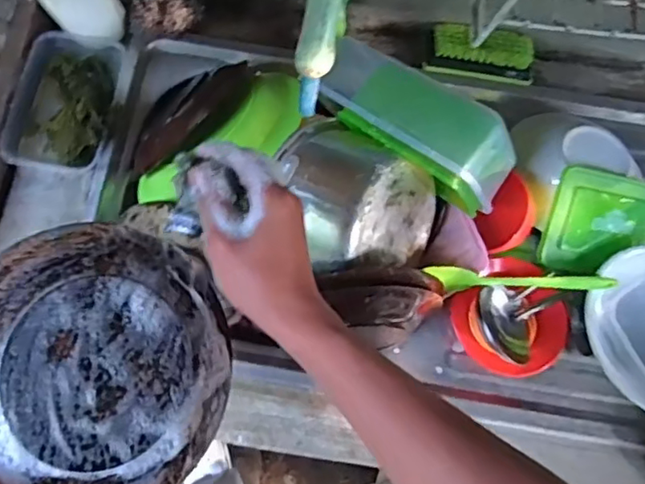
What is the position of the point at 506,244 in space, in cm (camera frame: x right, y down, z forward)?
(20.3, -0.2, 67.6)

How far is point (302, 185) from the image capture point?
0.575 metres

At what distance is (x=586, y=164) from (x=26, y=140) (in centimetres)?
64.9

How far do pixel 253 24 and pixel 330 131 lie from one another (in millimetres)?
219

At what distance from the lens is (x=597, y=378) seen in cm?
68.1

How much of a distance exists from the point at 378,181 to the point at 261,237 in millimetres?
178

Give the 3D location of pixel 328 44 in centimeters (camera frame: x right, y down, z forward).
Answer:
(0.4, -14.8, 42.1)

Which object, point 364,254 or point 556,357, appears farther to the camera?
point 556,357

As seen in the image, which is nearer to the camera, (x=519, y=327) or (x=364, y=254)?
(x=364, y=254)

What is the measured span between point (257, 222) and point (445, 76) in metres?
0.432

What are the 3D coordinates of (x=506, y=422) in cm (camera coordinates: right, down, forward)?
(19.5, 18.8, 67.9)

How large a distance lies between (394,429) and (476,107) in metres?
0.314

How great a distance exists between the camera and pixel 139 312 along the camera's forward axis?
396 mm

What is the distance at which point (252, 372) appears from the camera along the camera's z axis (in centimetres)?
64.5

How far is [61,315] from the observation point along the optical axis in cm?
37.1

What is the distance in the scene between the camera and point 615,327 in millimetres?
638

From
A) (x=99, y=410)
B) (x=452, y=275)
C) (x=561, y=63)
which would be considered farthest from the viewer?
(x=561, y=63)

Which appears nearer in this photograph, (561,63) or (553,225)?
(553,225)

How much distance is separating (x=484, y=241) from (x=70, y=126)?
479mm

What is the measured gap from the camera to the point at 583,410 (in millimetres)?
675

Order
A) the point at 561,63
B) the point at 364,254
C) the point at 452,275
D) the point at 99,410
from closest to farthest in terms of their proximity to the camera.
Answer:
the point at 99,410, the point at 364,254, the point at 452,275, the point at 561,63

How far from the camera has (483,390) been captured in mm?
677

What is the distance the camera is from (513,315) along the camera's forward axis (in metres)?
0.673
